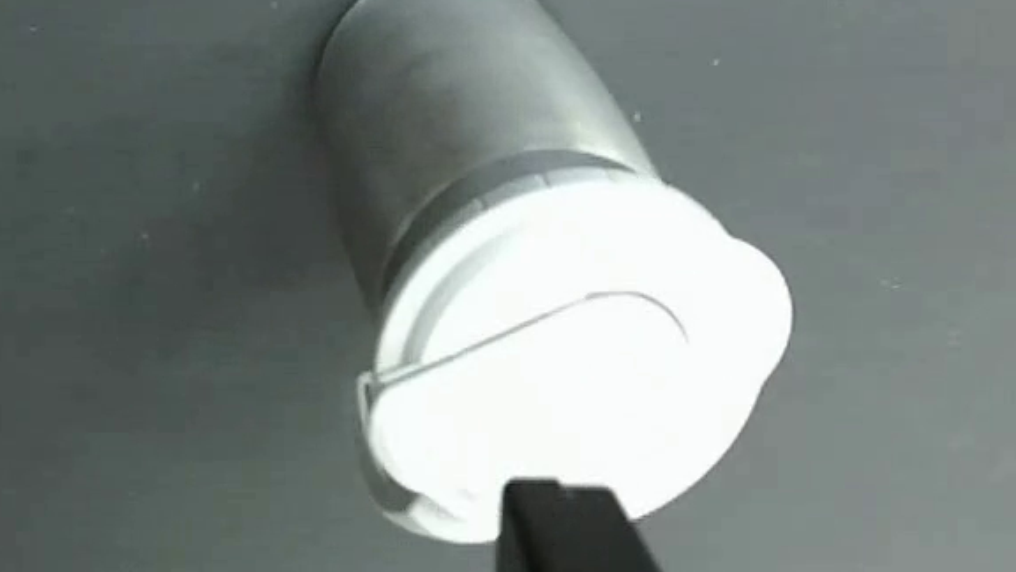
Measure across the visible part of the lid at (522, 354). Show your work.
Real span ≈ 9.8 cm
Edges: (361, 380), (791, 313)
Apparent span = √((791 − 361)² + (380 − 313)²) = 435 px
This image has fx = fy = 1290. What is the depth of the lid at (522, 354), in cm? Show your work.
Distance = focal length × real span ÷ apparent span = 1290 × 9.8 ÷ 435 = 29.1 cm
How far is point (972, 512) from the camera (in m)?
0.62
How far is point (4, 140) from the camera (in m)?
0.50
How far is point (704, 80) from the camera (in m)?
0.50
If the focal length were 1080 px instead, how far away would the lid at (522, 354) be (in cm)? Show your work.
Distance = focal length × real span ÷ apparent span = 1080 × 9.8 ÷ 435 = 24.3 cm
